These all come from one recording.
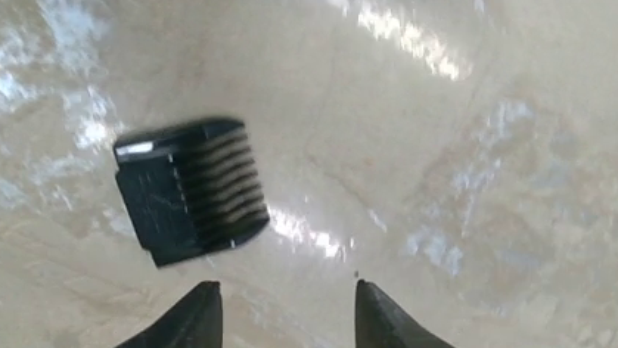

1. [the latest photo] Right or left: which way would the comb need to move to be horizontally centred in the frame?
right
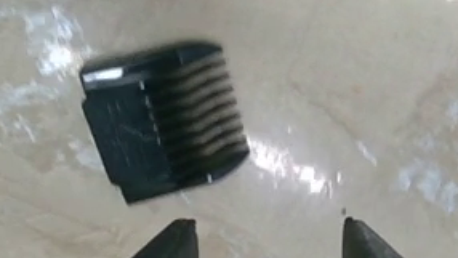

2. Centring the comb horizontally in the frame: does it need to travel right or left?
right
